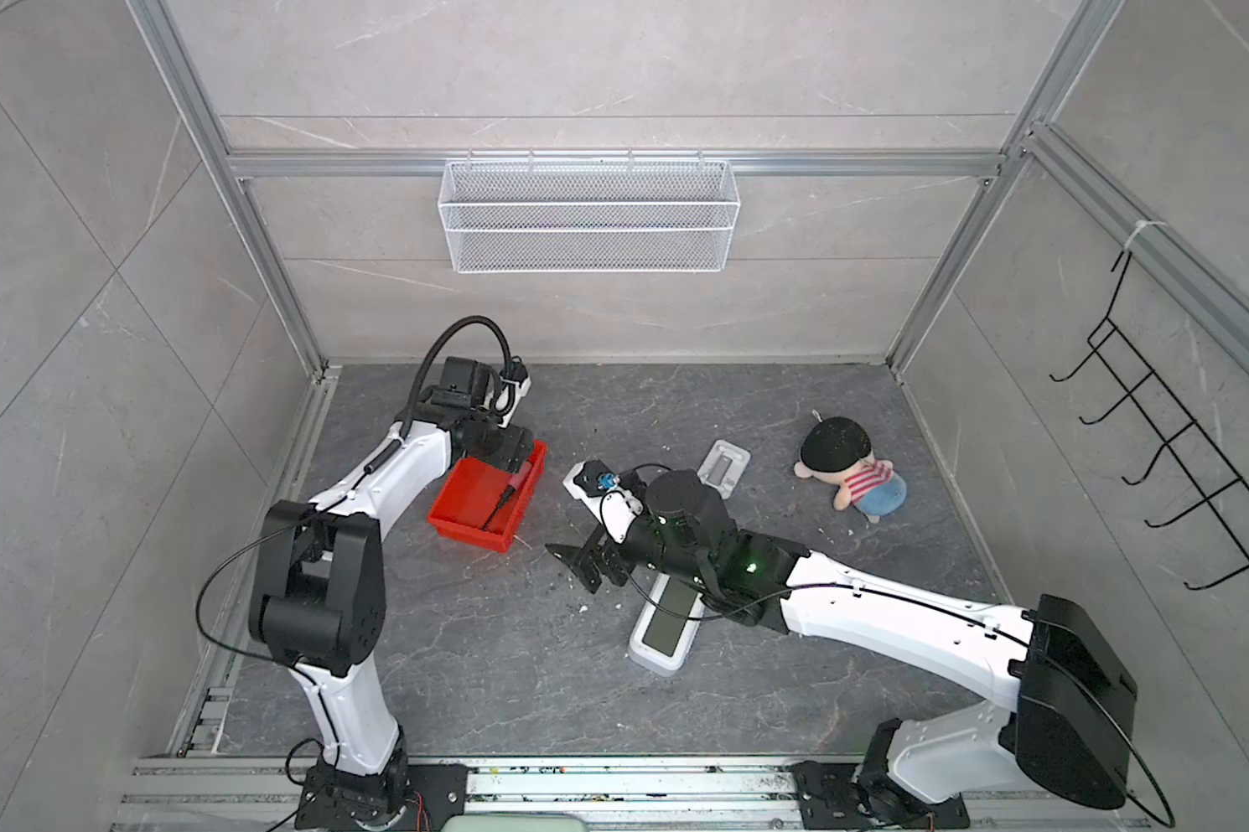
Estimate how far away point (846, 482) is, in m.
0.997
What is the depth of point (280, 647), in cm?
51.0
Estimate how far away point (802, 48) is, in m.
0.828
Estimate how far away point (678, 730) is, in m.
0.806
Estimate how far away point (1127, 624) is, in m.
0.731
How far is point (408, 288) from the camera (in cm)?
113.1
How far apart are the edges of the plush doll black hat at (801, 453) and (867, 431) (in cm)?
11.0
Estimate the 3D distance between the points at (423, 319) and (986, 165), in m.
0.991
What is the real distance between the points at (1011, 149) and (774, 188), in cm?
34.3
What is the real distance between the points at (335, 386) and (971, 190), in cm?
118.5
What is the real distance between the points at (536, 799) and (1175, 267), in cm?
96.4
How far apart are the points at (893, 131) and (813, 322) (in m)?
0.381
